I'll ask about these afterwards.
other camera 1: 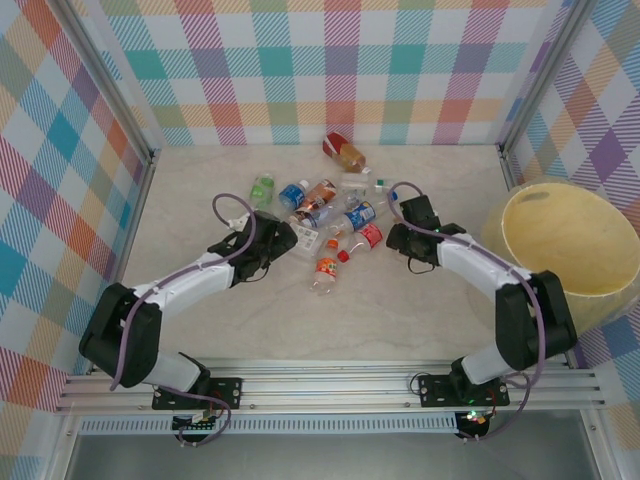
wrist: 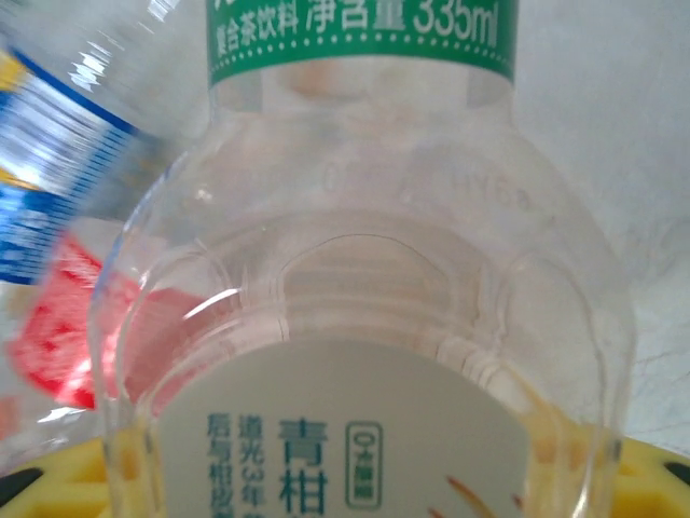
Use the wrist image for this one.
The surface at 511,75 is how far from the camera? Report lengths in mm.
157

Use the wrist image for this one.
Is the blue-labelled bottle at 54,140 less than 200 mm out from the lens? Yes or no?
Yes

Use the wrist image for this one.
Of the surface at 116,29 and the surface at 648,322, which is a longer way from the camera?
surface at 116,29

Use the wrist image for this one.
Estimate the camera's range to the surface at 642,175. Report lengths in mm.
146

